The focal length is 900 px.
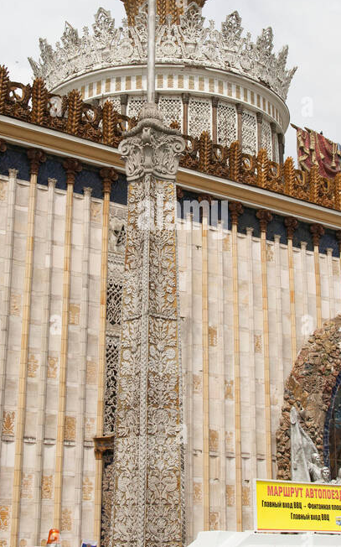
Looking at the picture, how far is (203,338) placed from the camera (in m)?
27.3

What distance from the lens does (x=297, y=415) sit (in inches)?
1118

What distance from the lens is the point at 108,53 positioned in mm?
36929

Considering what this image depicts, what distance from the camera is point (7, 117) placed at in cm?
2489

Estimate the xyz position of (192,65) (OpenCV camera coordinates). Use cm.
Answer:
(89, -842, 3633)

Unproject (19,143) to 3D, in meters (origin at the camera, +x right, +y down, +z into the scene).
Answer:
(-4.22, -3.63, 25.16)

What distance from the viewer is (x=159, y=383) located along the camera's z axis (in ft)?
56.7

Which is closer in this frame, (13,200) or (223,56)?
(13,200)

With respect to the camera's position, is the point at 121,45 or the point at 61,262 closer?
the point at 61,262

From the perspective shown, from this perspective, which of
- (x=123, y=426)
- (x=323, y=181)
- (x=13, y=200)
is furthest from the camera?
(x=323, y=181)

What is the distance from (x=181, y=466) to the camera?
16949 millimetres

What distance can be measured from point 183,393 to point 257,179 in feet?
26.2

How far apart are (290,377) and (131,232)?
12164mm

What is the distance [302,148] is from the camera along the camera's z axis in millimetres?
32635

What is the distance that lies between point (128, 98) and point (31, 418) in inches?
657

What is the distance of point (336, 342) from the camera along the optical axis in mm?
29979

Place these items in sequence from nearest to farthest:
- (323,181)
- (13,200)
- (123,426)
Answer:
(123,426) < (13,200) < (323,181)

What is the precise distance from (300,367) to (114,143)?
30.7ft

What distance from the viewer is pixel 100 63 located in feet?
121

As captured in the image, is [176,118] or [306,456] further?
[176,118]

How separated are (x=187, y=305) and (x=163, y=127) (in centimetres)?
941

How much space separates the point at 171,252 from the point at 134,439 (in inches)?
153

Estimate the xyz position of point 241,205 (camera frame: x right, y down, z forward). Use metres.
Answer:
(2.34, -2.25, 29.46)
